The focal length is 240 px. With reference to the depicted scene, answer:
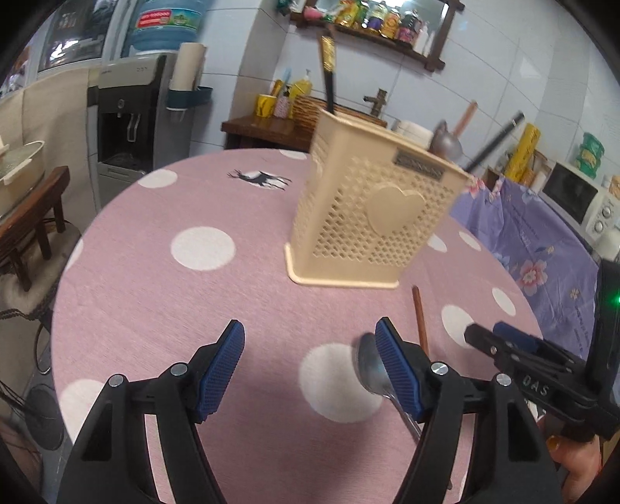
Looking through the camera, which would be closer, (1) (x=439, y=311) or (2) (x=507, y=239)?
(1) (x=439, y=311)

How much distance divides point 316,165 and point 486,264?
0.455 meters

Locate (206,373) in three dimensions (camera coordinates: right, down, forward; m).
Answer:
(-0.037, 0.040, 0.071)

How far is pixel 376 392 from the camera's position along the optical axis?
0.522ft

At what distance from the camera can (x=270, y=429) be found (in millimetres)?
126

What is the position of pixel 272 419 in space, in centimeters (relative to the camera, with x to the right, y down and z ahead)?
(-2.5, 10.6, 13.2)

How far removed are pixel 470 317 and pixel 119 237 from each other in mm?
453

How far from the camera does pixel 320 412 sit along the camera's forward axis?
14.3 centimetres

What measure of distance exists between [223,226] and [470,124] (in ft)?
4.426

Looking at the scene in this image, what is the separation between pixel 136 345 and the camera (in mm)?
135

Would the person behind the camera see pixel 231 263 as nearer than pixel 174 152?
Yes

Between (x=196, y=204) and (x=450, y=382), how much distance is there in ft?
1.049

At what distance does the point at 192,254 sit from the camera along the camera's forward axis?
0.723ft

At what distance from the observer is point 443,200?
0.186 metres

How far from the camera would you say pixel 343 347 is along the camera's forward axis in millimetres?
191

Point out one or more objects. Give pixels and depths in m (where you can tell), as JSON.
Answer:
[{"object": "pink dotted table", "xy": [162, 294], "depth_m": 0.176}, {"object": "cream perforated utensil holder", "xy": [372, 217], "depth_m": 0.189}, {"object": "pot", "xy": [23, 186]}, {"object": "water dispenser", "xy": [131, 112]}, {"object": "metal spoon", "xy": [374, 372], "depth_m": 0.163}]

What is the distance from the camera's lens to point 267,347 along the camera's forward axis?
0.174 m

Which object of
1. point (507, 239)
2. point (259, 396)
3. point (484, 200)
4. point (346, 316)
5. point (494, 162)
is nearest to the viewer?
point (259, 396)
